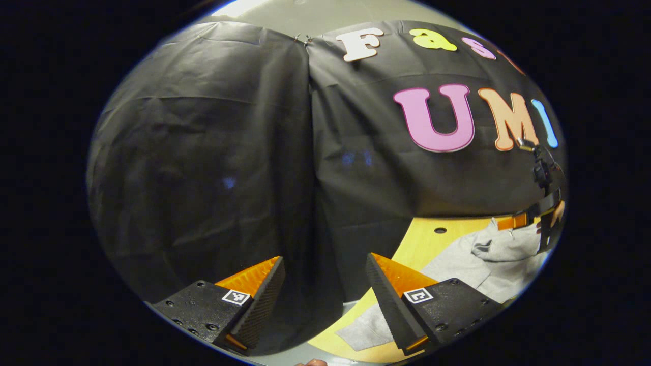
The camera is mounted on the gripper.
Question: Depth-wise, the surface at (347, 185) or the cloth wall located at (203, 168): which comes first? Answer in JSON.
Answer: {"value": "cloth wall located at (203, 168)"}

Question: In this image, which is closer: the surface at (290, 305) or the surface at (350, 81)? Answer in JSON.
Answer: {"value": "surface at (290, 305)"}

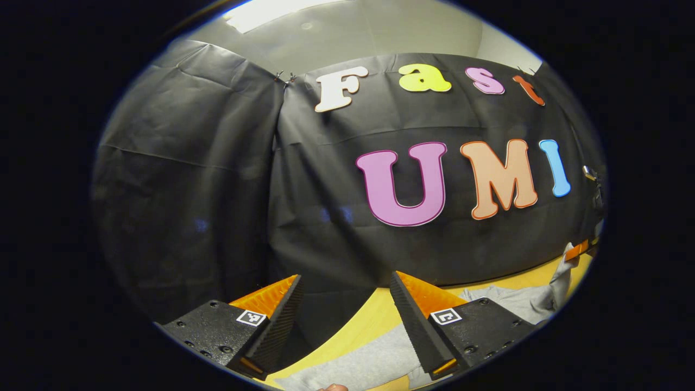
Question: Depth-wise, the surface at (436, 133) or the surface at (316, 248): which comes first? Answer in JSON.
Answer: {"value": "surface at (436, 133)"}

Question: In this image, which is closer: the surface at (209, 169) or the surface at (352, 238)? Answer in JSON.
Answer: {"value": "surface at (209, 169)"}

